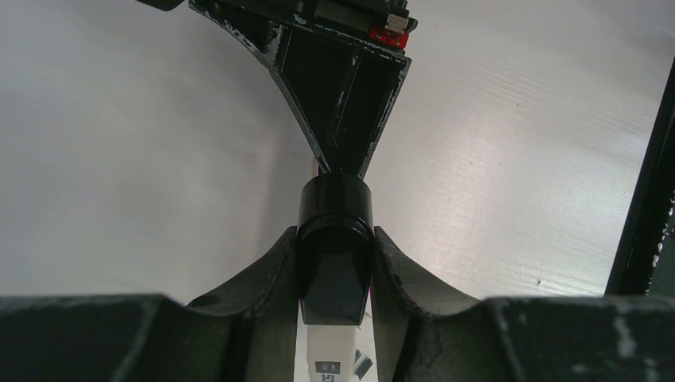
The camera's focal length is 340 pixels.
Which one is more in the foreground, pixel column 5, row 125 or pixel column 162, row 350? Pixel column 162, row 350.
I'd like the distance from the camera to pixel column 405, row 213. 10.8 inches.
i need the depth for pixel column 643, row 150 12.4 inches.
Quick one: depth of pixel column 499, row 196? 11.3 inches.
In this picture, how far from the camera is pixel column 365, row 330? 10.6 inches.
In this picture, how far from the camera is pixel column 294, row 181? 10.1 inches.
